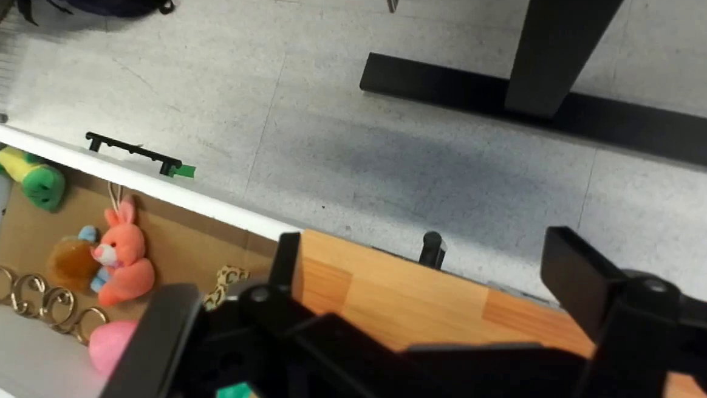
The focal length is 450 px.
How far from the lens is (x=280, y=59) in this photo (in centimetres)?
93.7

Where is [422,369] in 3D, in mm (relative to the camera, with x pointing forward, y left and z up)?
(79, -12, -30)

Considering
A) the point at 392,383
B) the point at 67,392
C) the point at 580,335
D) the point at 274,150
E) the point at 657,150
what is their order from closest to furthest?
1. the point at 392,383
2. the point at 580,335
3. the point at 67,392
4. the point at 657,150
5. the point at 274,150

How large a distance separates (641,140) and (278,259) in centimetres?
79.8

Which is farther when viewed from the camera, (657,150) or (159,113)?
(159,113)

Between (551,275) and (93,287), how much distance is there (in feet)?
1.185

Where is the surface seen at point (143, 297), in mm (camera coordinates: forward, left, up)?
(370, 175, -82)

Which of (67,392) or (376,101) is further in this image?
(376,101)

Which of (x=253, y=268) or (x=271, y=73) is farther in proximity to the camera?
(x=271, y=73)

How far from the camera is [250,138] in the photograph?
0.927 metres

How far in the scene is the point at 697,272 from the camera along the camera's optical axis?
2.277ft

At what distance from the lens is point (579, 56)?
21.00 inches

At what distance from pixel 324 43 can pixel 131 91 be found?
0.464 metres

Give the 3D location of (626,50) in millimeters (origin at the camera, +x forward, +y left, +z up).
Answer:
(785, -480, 262)

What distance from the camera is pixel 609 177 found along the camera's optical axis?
0.752 metres

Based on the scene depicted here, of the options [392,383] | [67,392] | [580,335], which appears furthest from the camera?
[67,392]

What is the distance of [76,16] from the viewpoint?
1.091 metres

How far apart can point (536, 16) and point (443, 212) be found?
401 mm

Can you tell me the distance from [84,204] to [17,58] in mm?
1004

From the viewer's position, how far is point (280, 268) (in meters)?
0.127

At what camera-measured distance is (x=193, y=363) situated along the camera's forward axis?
0.314 feet

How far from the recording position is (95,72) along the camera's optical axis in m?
1.051

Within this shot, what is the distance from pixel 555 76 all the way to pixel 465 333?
0.496 metres
